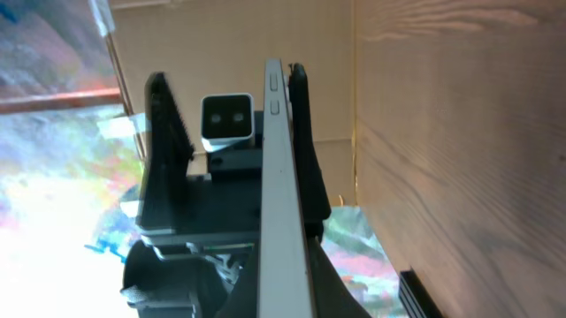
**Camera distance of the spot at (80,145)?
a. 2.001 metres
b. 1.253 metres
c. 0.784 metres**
c

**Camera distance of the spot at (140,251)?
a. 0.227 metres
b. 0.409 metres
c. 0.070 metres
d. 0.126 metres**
a

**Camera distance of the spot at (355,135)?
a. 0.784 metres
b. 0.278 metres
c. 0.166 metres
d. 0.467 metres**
a

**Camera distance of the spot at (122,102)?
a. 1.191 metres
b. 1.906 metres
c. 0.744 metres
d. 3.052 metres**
c

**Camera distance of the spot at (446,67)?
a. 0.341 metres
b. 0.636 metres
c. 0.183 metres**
a

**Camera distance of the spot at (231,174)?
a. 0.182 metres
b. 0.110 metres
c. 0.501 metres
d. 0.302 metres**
a

